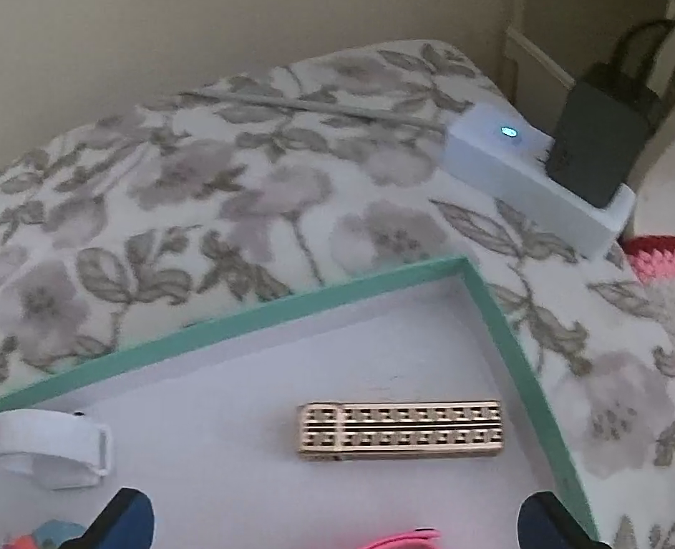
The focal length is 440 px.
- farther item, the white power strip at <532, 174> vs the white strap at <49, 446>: white power strip
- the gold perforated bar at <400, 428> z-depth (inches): 6.1
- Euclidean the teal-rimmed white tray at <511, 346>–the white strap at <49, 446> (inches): 7.4
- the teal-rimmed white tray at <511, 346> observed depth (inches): 6.5
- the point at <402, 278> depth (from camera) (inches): 7.2
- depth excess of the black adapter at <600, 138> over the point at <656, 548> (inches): 1.9
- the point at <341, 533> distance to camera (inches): 5.8
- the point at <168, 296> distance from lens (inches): 8.7
